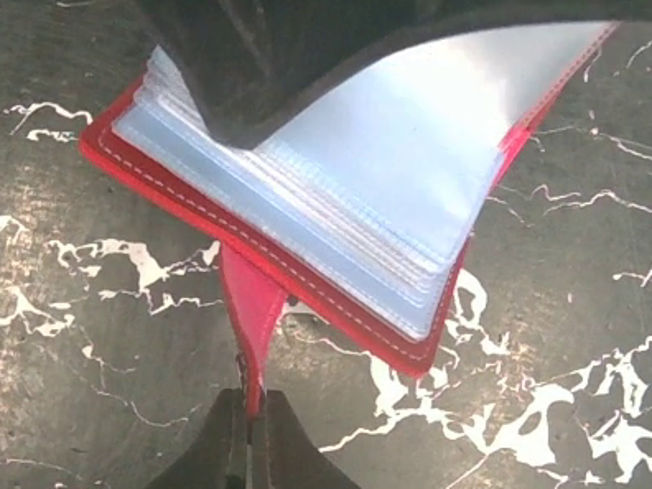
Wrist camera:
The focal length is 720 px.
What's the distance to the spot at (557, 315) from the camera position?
Its depth is about 23.9 cm.
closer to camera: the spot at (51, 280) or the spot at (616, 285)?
The spot at (51, 280) is the nearer one.
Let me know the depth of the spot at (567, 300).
24.0 cm.
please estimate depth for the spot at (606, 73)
It's 24.5 cm away.
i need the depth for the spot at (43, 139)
Maybe 21.1 cm.
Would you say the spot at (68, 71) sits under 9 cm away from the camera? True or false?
False.
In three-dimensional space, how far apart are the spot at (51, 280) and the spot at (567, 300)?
Best guess: 16.4 cm.
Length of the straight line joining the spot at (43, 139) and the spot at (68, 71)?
My estimate is 2.2 cm.
